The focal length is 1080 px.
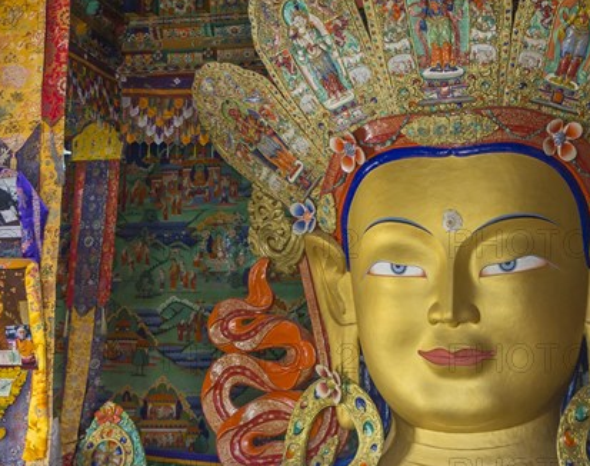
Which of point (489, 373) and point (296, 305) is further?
point (296, 305)

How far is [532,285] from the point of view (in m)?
4.94

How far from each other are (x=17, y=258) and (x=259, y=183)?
5.44ft

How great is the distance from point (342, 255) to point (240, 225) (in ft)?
5.02

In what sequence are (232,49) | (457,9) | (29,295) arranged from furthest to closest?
(232,49)
(457,9)
(29,295)

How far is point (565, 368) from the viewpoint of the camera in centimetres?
500

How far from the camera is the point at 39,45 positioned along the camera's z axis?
448 cm

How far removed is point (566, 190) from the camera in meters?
5.16

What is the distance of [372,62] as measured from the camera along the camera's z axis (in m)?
5.28

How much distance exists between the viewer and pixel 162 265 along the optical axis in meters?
6.95

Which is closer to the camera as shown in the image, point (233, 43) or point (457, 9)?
point (457, 9)

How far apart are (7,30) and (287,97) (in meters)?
1.51

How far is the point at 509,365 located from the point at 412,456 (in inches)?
25.7

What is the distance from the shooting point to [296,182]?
563cm

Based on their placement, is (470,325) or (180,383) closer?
(470,325)

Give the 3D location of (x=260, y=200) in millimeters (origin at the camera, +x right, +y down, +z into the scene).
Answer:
(-180, -169, 5707)

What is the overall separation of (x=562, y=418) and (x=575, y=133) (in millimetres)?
1333

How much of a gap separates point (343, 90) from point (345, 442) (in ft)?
5.70

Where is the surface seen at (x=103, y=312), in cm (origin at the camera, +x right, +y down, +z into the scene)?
(-110, 45, 623)

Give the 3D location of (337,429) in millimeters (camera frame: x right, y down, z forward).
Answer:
(211, 968, 5353)

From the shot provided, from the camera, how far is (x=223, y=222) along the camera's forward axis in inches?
272

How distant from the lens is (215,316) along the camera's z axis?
5.73 m

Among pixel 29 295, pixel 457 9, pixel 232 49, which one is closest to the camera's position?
pixel 29 295
